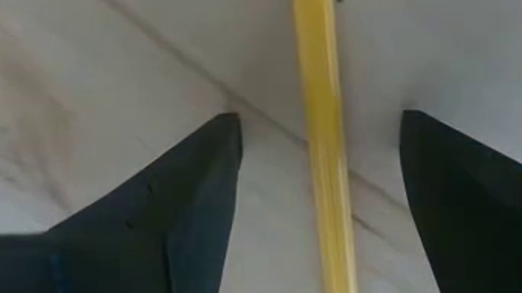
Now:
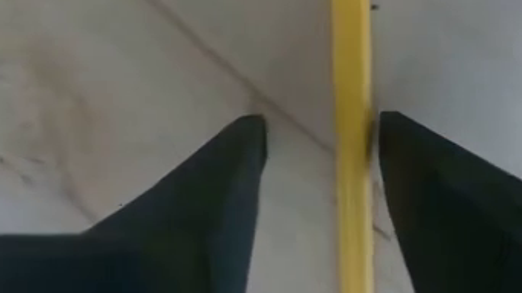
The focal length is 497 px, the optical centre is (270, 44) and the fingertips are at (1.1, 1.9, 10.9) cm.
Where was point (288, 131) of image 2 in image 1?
[263, 127]
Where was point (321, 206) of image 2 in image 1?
[298, 197]
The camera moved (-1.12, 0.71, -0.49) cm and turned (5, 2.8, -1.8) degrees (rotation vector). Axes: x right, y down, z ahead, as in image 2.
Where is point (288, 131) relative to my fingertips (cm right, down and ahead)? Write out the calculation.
In image 1: (263, 127)
Lens distortion: small
Corrected for the turn = (263, 127) rotated by (-5, -2.8, 1.8) degrees = (235, 172)
Disparity in x = 235 - 288 = -53 px
Pixels from centre = 235 - 270 = -35 px
Depth = (focal length * move right - pixels from centre * move ahead) / disparity = (497 * (-1.12) - (-35) * (-0.49)) / (-53) = (-556.64 - 17.15) / (-53) = -573.79 / (-53) = 10.8 cm
Right of the camera = (x - centre x) * depth / focal length = (288 - 270) * 10.8 / 497 = 0.4 cm
Down from the camera = (y - centre y) * depth / focal length = (131 - 44) * 10.8 / 497 = 1.9 cm
From the fingertips = (right, down, depth) - fingertips = (0.4, 1.9, 10.8) - (1.1, 1.9, 10.9) = (-0.7, 0.0, -0.1) cm
Between the fingers? yes
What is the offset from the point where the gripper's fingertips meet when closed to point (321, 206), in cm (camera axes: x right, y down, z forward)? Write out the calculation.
In image 1: (298, 197)
Lens distortion: small
Corrected for the turn = (298, 197) rotated by (-5, -2.8, 1.8) degrees = (269, 246)
Disparity in x = 269 - 321 = -52 px
Pixels from centre = 269 - 270 = -1 px
Depth = (focal length * move right - pixels from centre * move ahead) / disparity = (497 * (-1.12) - (-1) * (-0.49)) / (-52) = (-556.64 - 0.49) / (-52) = -557.13 / (-52) = 10.7 cm
Right of the camera = (x - centre x) * depth / focal length = (321 - 270) * 10.7 / 497 = 1.1 cm
Down from the camera = (y - centre y) * depth / focal length = (206 - 44) * 10.7 / 497 = 3.5 cm
From the fingertips = (right, down, depth) - fingertips = (1.1, 3.5, 10.7) - (1.1, 1.9, 10.9) = (0.0, 1.6, -0.2) cm
Between the fingers? maybe
